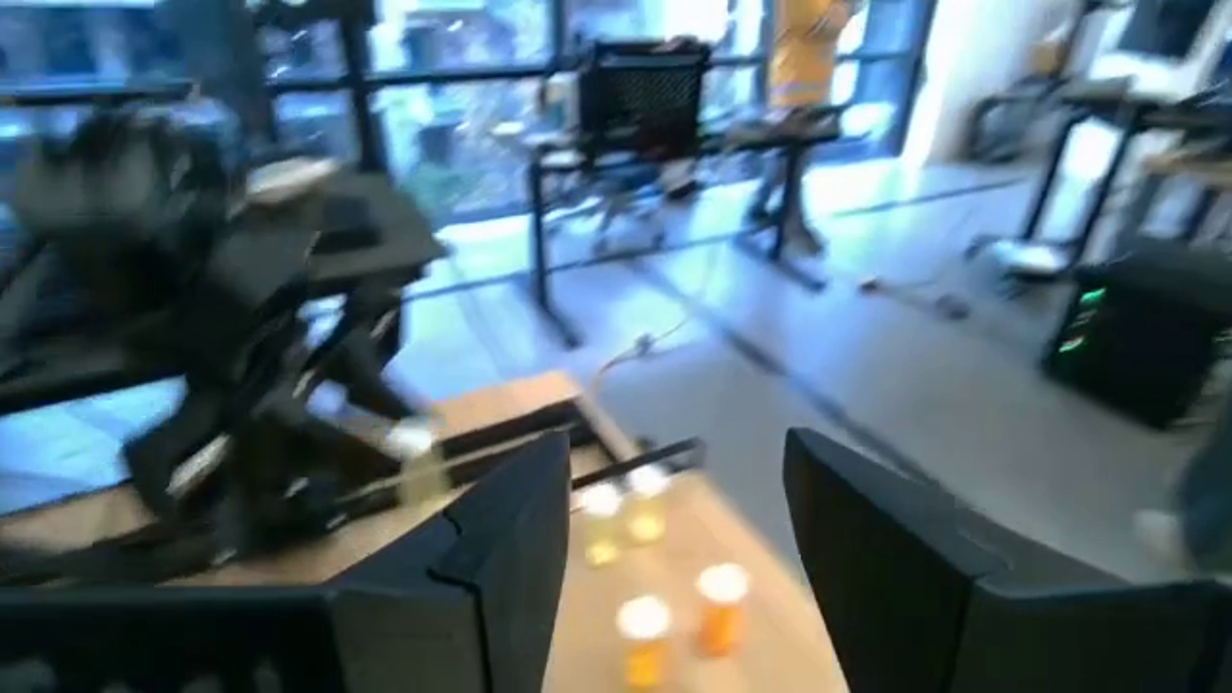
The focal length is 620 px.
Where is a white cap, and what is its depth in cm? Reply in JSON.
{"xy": [643, 618], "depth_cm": 36.6}
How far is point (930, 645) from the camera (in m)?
0.065
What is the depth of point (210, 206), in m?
0.329
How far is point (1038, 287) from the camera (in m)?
3.241
